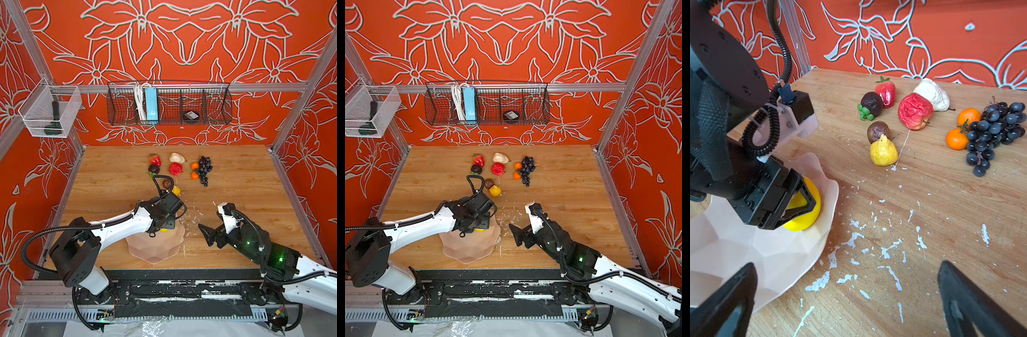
**Question:** how far left or right do the fingers have to go to be in line with the yellow lemon at pixel (802, 221)
**Answer:** Left by 6.5cm.

**Question:** left or right of the jaws: the pale pink fruit bowl at pixel (724, 245)
**Answer:** Left.

**Question:** How far in front of the end effector tip, along its axis, is the yellow lemon at pixel (802, 221)?
**Answer:** 15.3cm.

**Question:** Camera distance of the pale pink fruit bowl at pixel (724, 245)?
**Answer:** 30.9cm.

